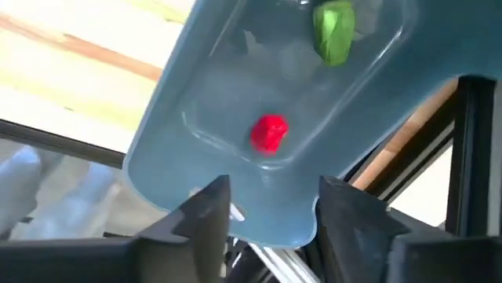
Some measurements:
Looking at the image, the green pepper at pixel (334, 29) is positioned relative to the red pepper at pixel (269, 131) in this vertical direction: up.
From the green pepper at pixel (334, 29), the jaws are off to the left as seen in the photo.
